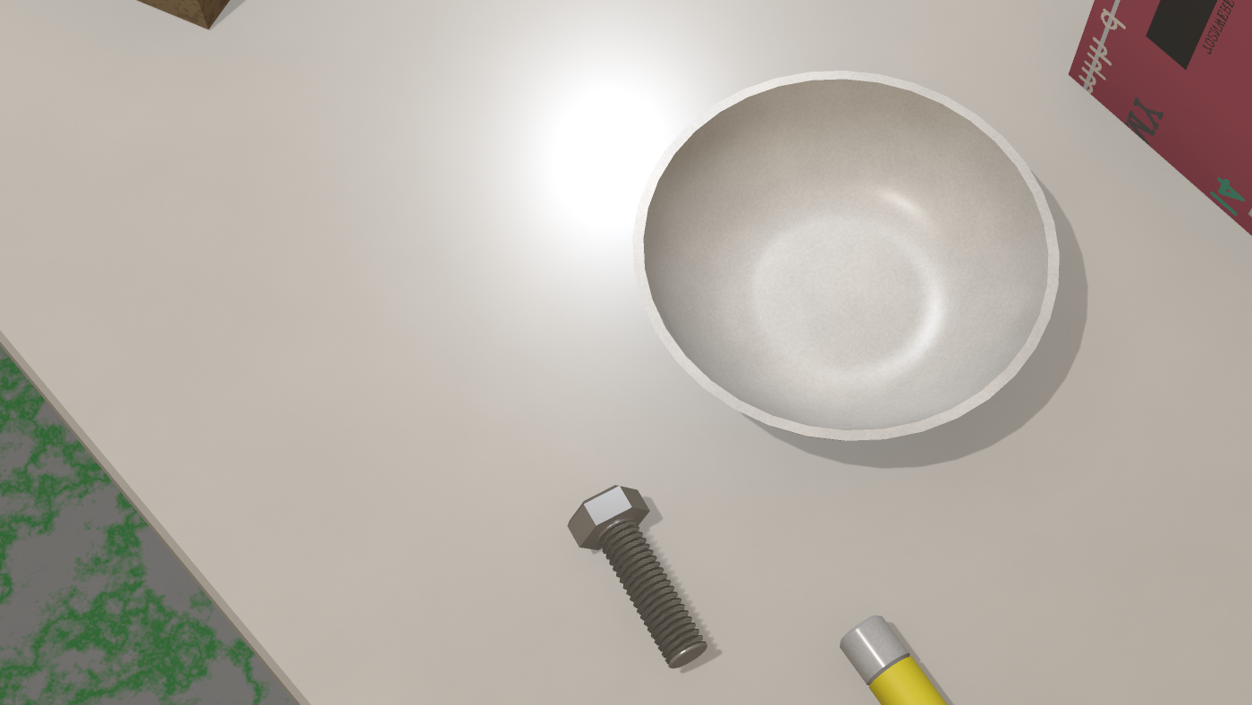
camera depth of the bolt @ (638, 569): 46.6 centimeters
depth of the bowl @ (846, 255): 51.9 centimeters
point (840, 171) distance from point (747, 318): 5.5 centimeters
